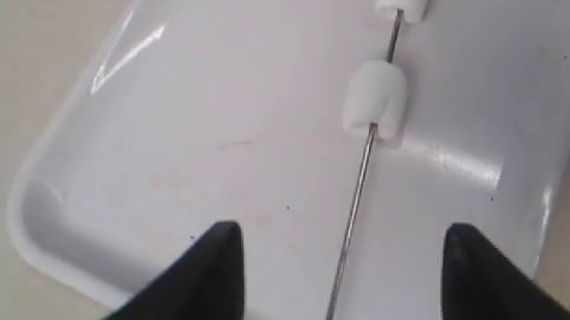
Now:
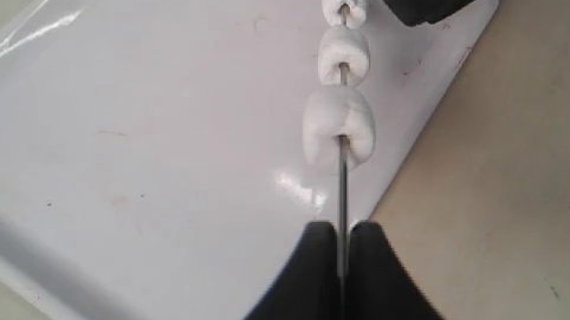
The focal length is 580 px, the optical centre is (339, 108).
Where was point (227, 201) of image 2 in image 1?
[382, 195]
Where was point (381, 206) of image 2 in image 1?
[568, 165]
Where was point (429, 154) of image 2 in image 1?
out of view
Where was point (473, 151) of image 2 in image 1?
out of view
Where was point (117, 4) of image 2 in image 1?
[204, 0]
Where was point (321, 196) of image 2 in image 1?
[490, 168]
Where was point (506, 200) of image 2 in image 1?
out of view
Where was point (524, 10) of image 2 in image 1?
out of view
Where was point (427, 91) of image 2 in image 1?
out of view
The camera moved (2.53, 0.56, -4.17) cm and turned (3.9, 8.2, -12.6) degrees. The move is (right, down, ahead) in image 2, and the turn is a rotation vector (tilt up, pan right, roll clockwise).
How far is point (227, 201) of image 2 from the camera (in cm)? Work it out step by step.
Match in image 1: (382, 195)
Lens distortion: small
Without the rotation = (382, 195) rotated by (-3.9, -8.2, 12.6) degrees = (275, 234)
Shift in x = 275 - 227 = 48 px
Pixels from centre = 275 - 339 = -64 px
Depth = (focal length * move right - pixels from centre * move ahead) / shift = (580 * 2.53 - (-64) * (-4.17)) / 48 = (1467.4 - 266.88) / 48 = 1200.52 / 48 = 25.0 cm
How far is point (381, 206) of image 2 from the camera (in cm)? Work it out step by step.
Match in image 1: (568, 165)
Lens distortion: small
Without the rotation = (568, 165) rotated by (-3.9, -8.2, 12.6) degrees = (458, 240)
Shift in x = 458 - 381 = 77 px
Pixels from centre = 458 - 339 = 119 px
Depth = (focal length * move right - pixels from centre * move ahead) / shift = (580 * 2.53 - 119 * (-4.17)) / 77 = (1467.4 - (-496.23)) / 77 = 1963.63 / 77 = 25.5 cm
